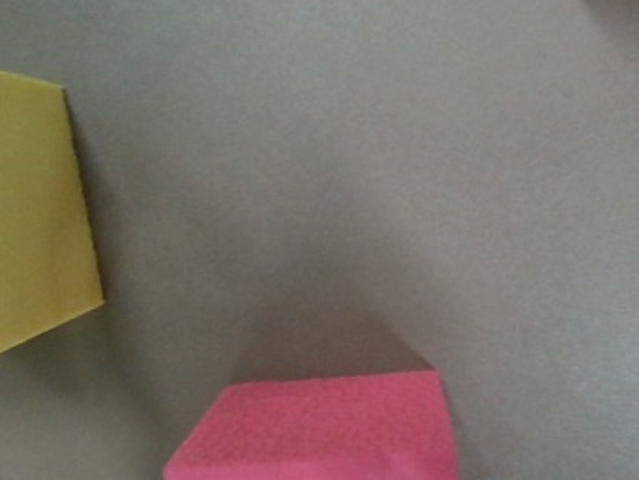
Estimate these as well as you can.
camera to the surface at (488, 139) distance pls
192 millimetres.
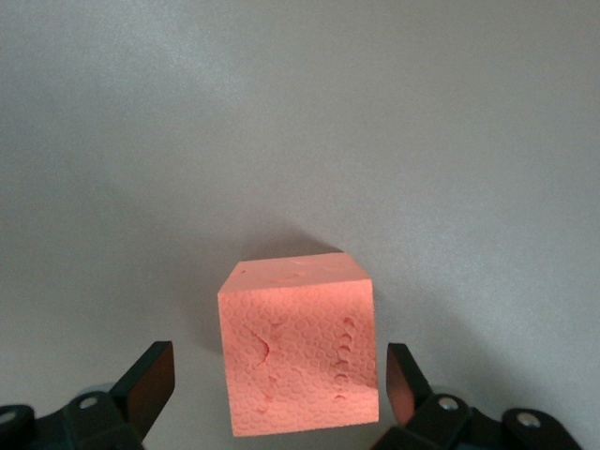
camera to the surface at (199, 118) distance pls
186 millimetres.
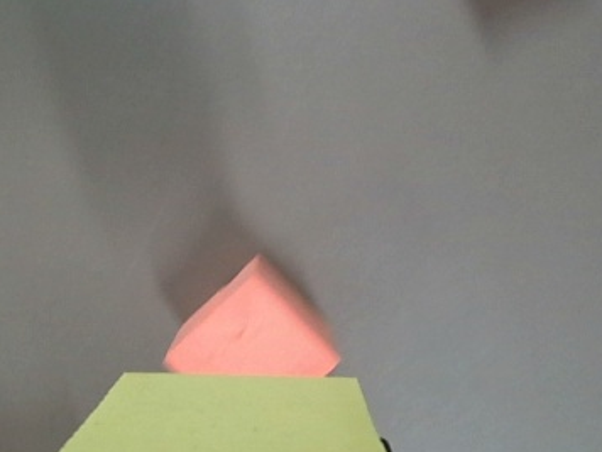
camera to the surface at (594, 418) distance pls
381 millimetres.
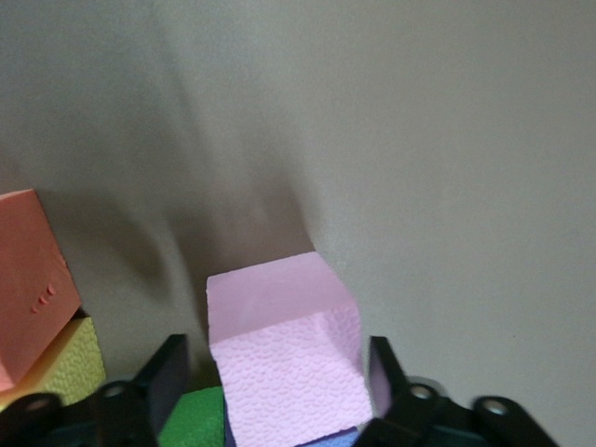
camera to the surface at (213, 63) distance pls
161 millimetres.
